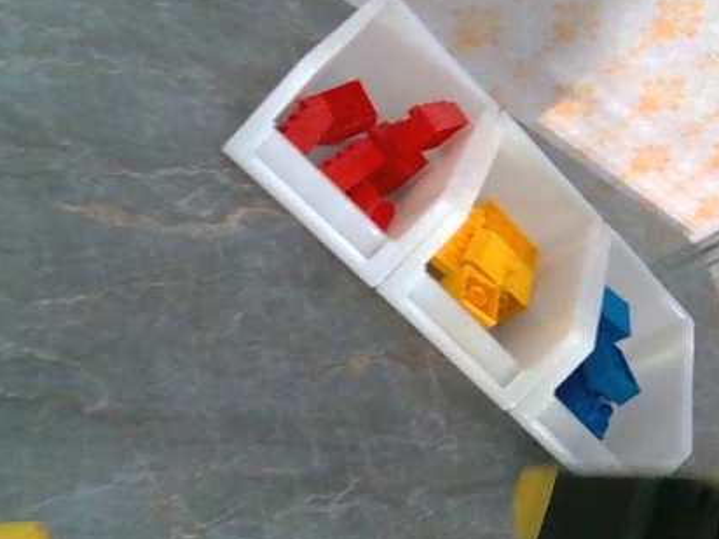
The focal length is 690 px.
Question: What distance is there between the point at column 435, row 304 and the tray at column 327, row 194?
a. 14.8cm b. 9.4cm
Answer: b

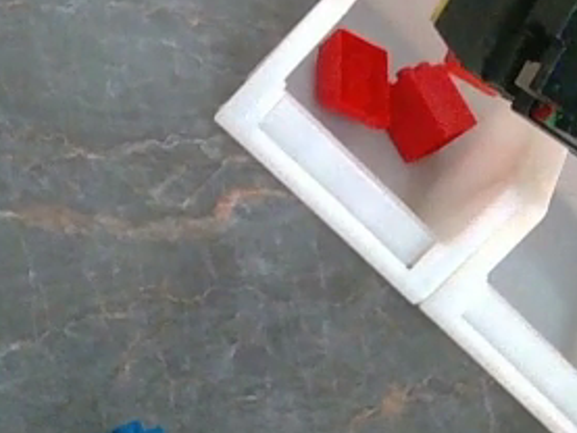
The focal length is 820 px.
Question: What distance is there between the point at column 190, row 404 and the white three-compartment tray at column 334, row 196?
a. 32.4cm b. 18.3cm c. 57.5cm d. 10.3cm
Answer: d

